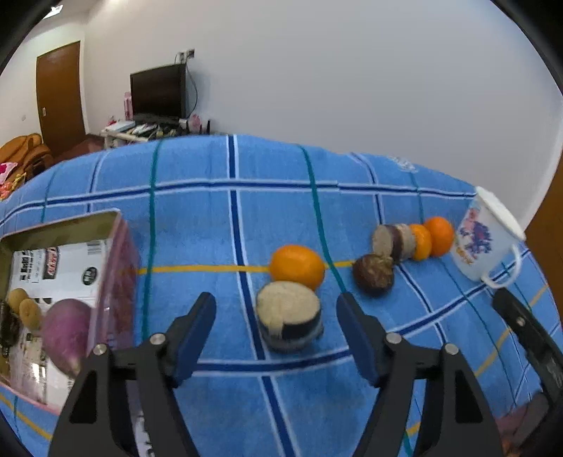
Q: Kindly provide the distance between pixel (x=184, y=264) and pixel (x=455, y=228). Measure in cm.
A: roughly 36.7 centimeters
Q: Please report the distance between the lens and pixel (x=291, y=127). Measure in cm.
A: roughly 113.2 centimeters
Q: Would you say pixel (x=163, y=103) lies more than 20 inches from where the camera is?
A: yes
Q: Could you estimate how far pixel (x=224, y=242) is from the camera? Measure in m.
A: roughly 0.184 meters
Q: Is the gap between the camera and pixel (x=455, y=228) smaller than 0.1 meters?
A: no
